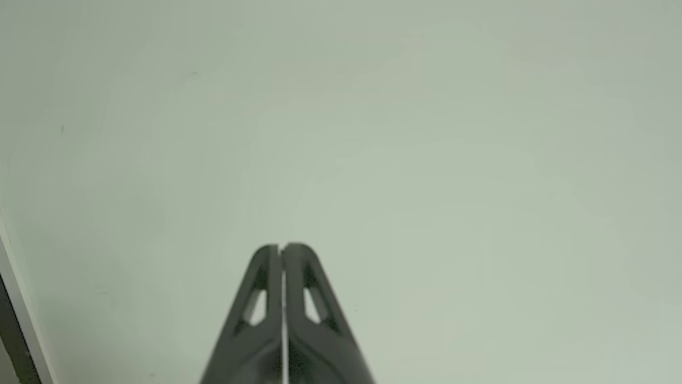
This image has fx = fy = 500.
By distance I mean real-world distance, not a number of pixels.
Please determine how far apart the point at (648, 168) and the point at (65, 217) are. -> 0.814 m
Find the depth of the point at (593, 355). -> 0.874 m
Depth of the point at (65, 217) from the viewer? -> 0.665 m
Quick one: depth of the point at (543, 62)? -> 0.643 m
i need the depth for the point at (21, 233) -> 0.670 m
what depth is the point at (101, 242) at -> 0.690 m
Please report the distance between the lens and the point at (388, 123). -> 0.657 m
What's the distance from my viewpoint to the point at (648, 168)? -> 0.720 m
